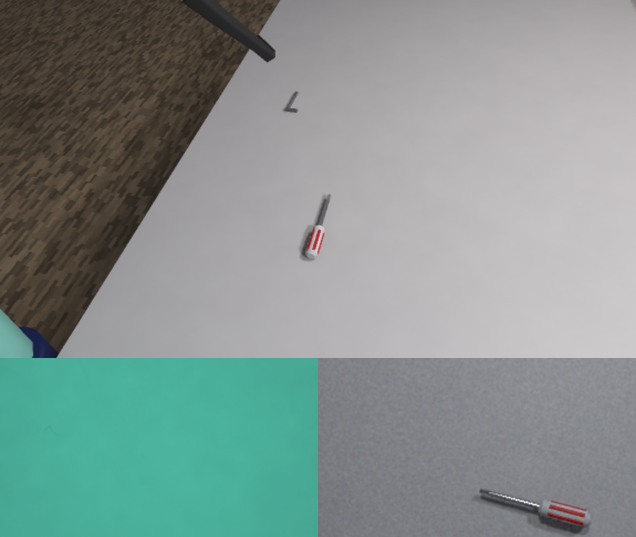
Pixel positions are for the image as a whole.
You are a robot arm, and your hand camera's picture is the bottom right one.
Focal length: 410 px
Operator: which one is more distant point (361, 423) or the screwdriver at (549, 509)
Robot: Point (361, 423).
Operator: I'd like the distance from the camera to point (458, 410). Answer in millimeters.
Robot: 467mm.
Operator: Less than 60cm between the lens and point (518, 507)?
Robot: Yes.
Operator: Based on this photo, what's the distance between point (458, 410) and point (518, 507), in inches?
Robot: 5in.
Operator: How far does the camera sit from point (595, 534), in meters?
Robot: 0.42m.
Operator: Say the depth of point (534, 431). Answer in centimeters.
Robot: 44cm.
